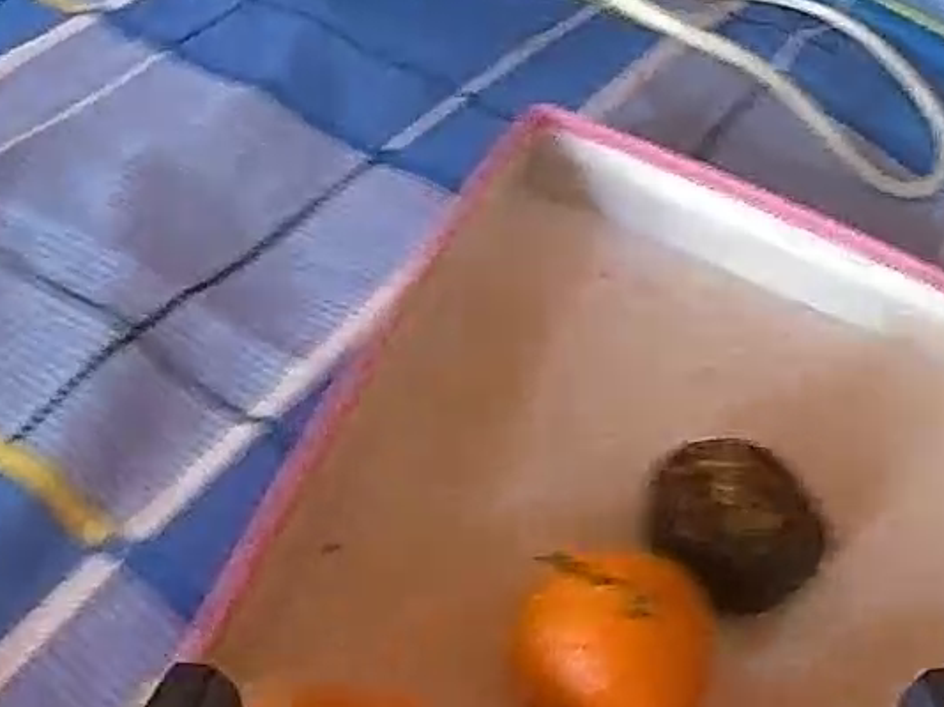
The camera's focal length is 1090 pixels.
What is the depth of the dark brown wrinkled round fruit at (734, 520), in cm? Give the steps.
Physical span ≈ 4.4 cm
Edge pixels: (665, 457), (804, 584)
Span in the image = √((804 − 665)² + (584 − 457)²) = 188 px
Distance from the camera = focal length × physical span ÷ span in the image = 1090 × 4.4 ÷ 188 = 25.5 cm
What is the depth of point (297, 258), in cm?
29.3
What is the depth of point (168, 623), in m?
0.21
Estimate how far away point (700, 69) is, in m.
0.42
